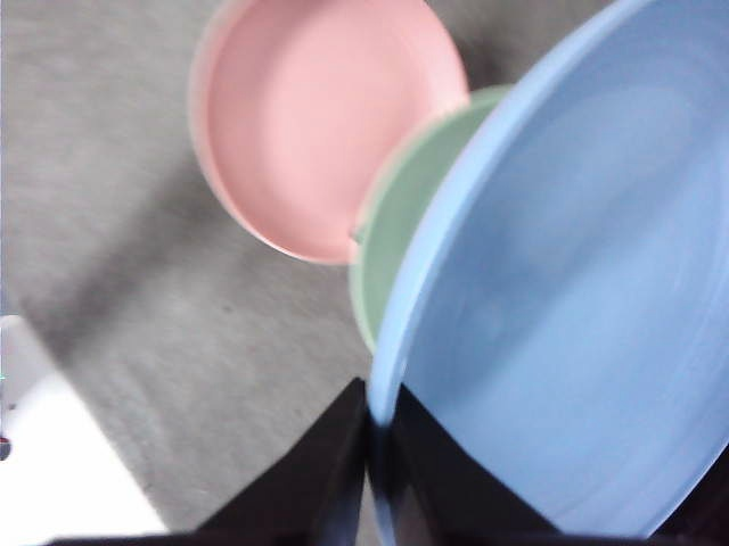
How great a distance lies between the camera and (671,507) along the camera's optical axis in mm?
219

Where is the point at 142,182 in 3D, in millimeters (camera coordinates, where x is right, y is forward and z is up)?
(-224, 501, 87)

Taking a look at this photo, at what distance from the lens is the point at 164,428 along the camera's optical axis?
0.435 m

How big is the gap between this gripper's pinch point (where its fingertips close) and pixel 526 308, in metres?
0.077

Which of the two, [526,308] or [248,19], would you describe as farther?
[248,19]

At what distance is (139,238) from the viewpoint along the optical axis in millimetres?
487

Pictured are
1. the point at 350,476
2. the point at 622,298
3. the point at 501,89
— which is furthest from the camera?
the point at 501,89

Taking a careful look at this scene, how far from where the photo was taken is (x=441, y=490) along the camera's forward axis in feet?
0.244

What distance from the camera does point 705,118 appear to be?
0.170m

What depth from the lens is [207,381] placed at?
17.19 inches

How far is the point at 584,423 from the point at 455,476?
15.8cm

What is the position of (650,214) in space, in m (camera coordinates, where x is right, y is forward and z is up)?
(0.100, 0.186, 0.021)

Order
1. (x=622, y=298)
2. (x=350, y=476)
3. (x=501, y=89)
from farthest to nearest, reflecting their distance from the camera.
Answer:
(x=501, y=89) > (x=622, y=298) > (x=350, y=476)

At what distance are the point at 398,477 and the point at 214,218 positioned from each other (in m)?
0.415

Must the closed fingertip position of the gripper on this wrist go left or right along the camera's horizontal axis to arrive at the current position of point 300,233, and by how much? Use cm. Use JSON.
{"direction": "left", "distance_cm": 5.6}

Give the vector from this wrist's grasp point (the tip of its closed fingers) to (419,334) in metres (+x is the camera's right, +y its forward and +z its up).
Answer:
(0.013, 0.027, 0.011)

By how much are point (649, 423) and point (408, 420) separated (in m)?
0.176

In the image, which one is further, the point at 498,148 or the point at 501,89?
the point at 501,89

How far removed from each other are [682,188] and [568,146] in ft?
0.218

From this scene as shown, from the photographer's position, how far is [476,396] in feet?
0.593

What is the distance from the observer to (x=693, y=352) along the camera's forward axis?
0.738 feet

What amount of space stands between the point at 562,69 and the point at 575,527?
0.575ft

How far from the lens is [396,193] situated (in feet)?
0.936

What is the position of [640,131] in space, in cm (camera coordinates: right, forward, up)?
(8.4, 16.3, 4.4)

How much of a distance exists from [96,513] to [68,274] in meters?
0.218

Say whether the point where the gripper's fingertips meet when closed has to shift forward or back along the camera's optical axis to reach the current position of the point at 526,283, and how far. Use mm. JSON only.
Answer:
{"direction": "forward", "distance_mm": 49}
